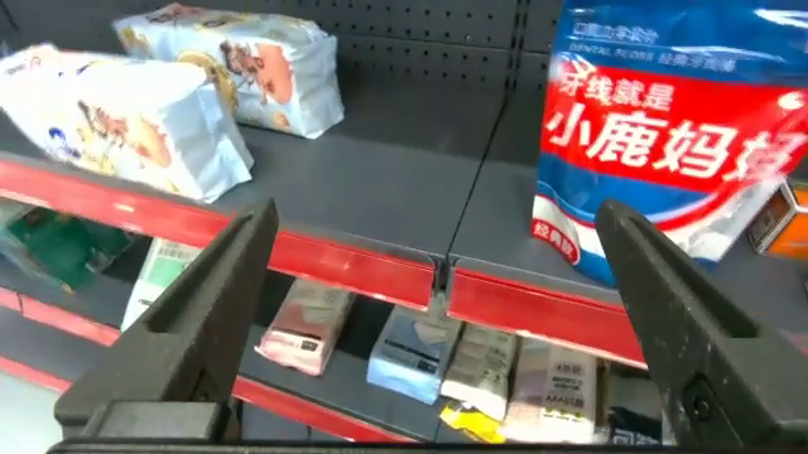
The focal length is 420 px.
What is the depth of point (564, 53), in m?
0.24
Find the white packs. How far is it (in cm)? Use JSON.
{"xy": [120, 120], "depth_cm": 33.0}
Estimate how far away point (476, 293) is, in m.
0.31
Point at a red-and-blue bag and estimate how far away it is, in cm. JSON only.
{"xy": [668, 133], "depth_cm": 24.4}
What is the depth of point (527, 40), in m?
0.47
